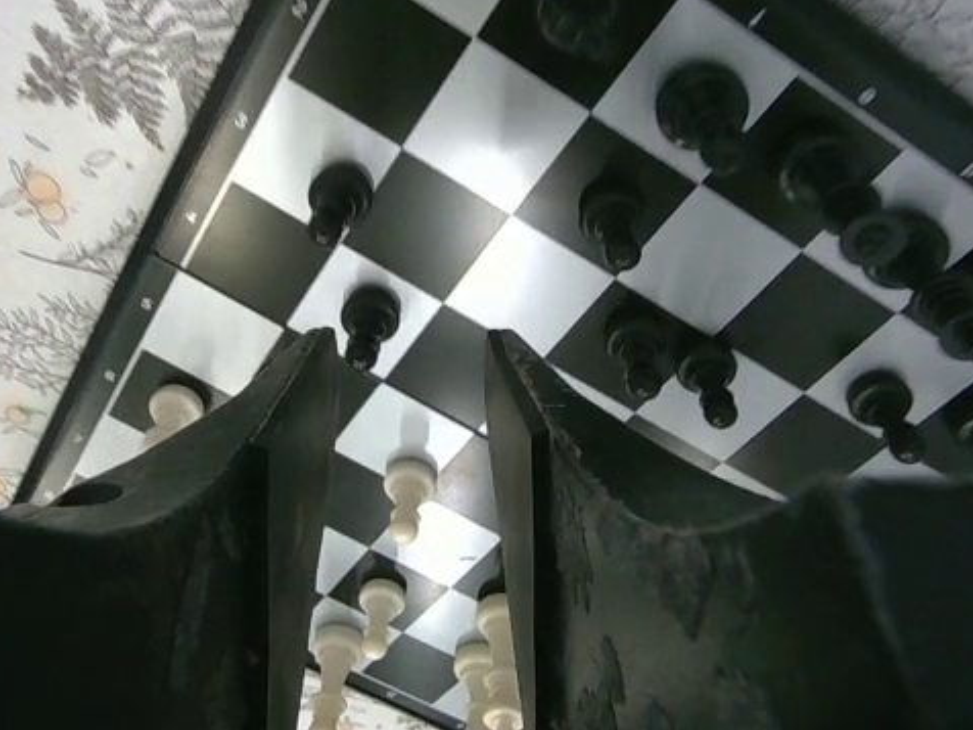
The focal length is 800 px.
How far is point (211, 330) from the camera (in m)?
0.226
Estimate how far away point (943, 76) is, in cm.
18.5
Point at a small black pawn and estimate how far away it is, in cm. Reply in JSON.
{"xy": [340, 195], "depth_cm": 19.2}
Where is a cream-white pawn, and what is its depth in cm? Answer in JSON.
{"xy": [409, 477], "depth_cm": 23.8}
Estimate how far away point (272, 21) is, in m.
0.180
